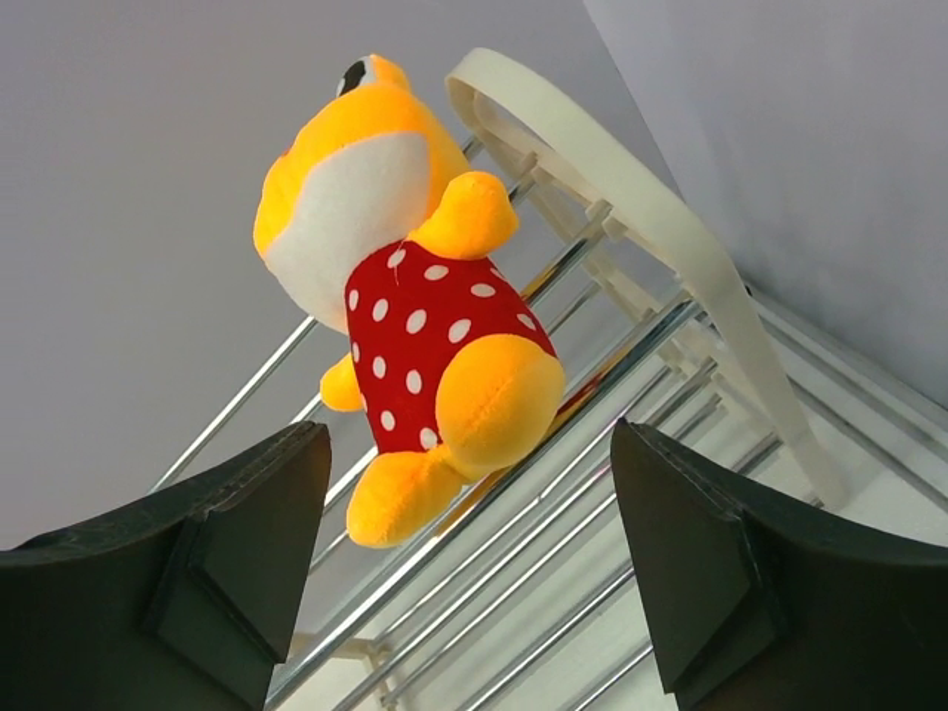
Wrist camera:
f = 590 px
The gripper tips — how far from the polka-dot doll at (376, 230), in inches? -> 3.8
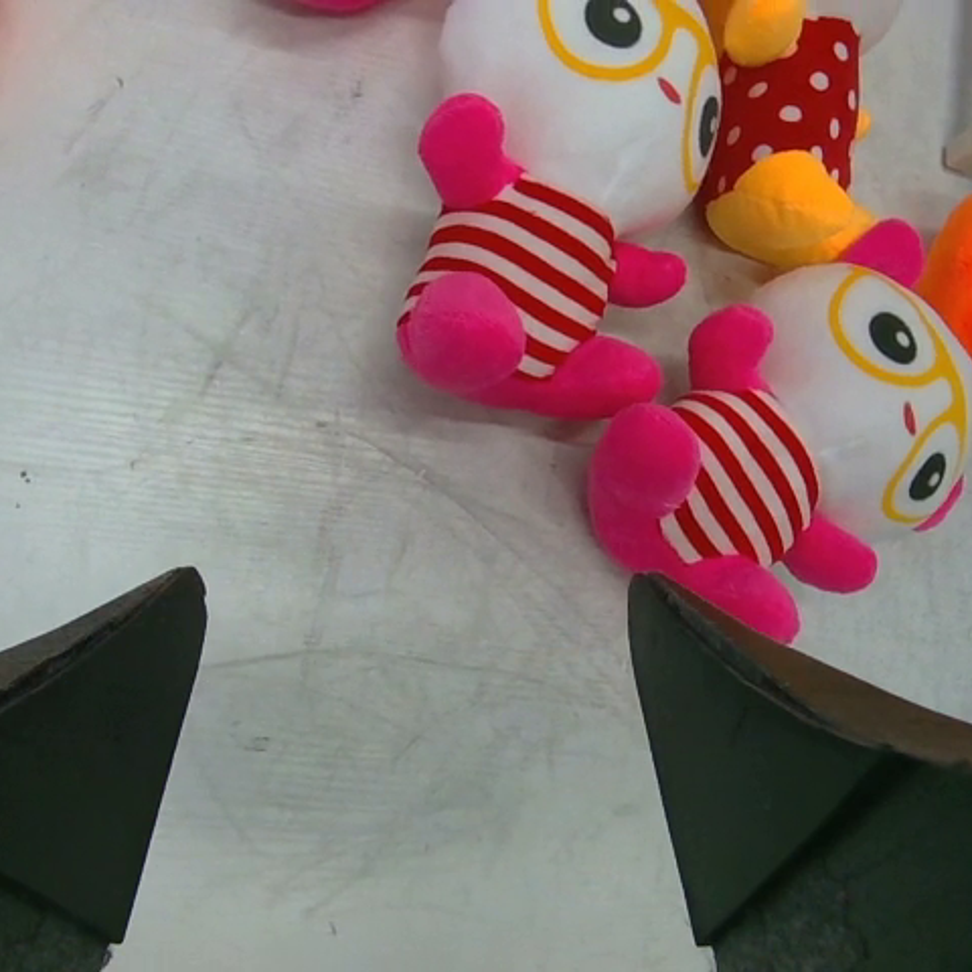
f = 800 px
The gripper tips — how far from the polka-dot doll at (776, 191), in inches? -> 9.9
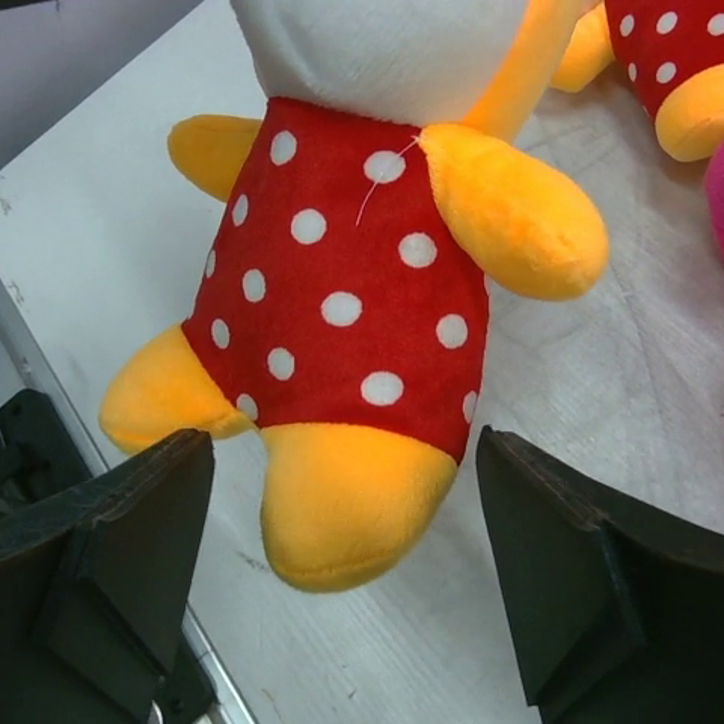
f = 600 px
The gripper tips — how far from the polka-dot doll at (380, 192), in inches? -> 2.4
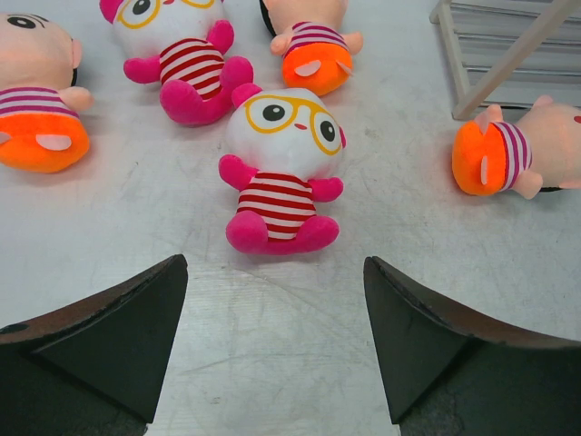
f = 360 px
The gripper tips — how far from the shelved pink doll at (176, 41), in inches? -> 13.5
